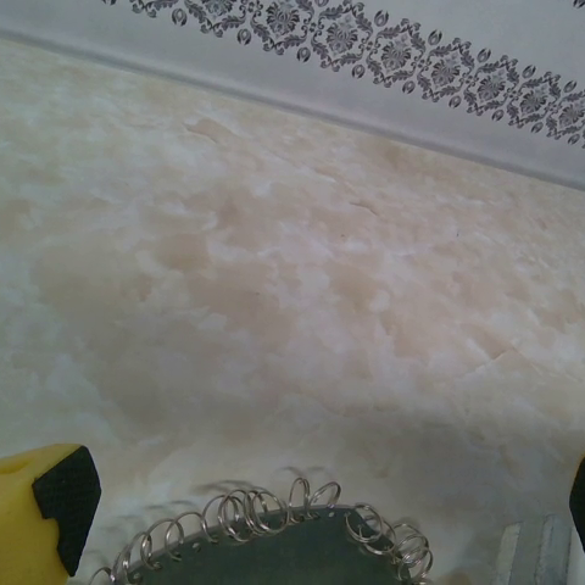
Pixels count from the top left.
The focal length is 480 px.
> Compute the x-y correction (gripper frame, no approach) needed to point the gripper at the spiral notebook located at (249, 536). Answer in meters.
Go 0.044 m to the left and 0.155 m down.
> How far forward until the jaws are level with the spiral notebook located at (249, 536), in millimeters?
102 mm from the fingertips.
